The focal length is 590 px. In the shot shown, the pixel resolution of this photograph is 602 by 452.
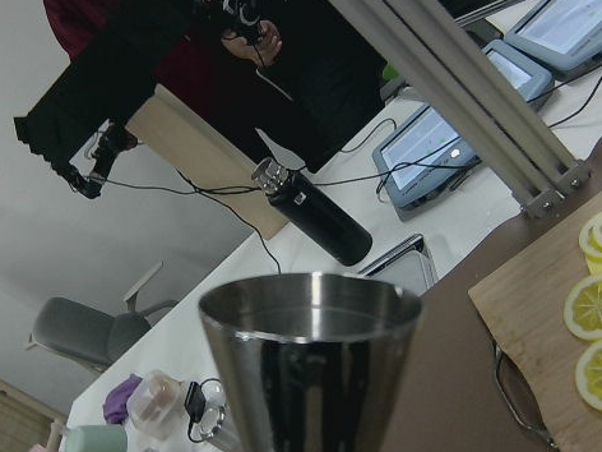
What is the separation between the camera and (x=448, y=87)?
517 millimetres

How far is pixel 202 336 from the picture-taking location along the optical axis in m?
1.230

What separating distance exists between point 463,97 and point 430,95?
0.029 metres

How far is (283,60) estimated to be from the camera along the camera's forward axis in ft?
4.814

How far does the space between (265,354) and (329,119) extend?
1249 millimetres

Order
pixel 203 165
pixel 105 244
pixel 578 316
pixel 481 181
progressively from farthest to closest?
pixel 105 244 > pixel 203 165 > pixel 481 181 > pixel 578 316

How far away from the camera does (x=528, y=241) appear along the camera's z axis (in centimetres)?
58.2

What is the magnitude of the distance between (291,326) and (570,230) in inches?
16.66

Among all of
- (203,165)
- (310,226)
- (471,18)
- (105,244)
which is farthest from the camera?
(105,244)

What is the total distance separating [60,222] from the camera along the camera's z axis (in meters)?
2.548

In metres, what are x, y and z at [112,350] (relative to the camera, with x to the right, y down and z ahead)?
(-0.613, 0.406, 1.917)

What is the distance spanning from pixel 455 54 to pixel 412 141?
53.0cm

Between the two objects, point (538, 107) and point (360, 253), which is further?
point (360, 253)

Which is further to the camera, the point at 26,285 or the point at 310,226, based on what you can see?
the point at 26,285

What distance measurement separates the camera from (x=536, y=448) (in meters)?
0.461

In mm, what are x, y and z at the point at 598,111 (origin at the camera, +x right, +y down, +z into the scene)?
(381, -147, 780)

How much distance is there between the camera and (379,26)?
19.15 inches

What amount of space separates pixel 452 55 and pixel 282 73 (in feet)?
3.425

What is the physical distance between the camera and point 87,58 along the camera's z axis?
1058mm

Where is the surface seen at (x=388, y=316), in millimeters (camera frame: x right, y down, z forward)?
(26, 27, 183)

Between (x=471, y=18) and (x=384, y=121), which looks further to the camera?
(x=384, y=121)

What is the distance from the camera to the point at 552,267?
1.739ft

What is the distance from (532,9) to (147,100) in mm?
701
